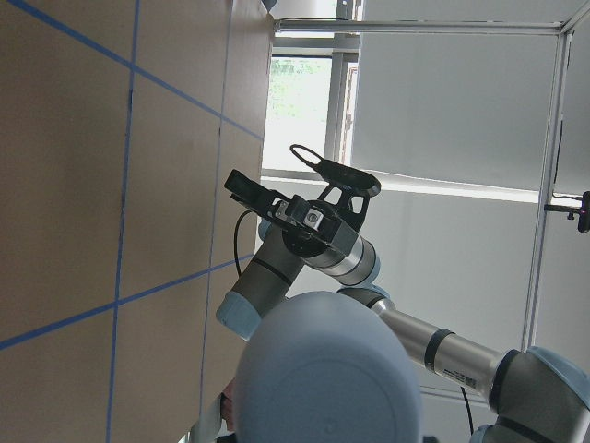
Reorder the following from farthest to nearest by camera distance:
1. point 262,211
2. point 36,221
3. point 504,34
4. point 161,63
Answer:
1. point 504,34
2. point 161,63
3. point 36,221
4. point 262,211

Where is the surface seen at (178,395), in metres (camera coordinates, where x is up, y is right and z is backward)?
(-0.408, -0.276, -1.014)

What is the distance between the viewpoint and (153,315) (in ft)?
2.838

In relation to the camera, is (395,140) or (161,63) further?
(395,140)

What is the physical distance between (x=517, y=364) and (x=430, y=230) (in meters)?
1.913

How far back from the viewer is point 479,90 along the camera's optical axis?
235.1 cm

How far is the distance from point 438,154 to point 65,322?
2.200m

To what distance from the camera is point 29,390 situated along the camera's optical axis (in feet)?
1.855

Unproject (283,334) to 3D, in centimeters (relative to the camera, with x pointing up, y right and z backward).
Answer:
(-6.1, -0.6, -23.7)

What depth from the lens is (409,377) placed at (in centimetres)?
22.7

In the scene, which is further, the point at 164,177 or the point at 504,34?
the point at 504,34

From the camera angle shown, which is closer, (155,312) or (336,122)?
(155,312)

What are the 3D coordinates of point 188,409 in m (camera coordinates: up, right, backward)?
(-0.471, -0.270, -1.083)

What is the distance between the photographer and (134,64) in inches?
28.02

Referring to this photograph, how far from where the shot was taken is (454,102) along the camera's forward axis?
238.3 centimetres

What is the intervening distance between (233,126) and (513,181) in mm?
1807

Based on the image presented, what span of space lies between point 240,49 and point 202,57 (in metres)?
0.245

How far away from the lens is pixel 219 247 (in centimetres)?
117.2

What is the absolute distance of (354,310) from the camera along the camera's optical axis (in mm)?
257

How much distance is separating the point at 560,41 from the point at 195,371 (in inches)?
56.05

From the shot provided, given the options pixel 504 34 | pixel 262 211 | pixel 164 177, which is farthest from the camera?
pixel 504 34

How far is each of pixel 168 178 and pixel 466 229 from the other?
1.998 meters

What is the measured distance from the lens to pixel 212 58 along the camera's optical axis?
1.003 metres
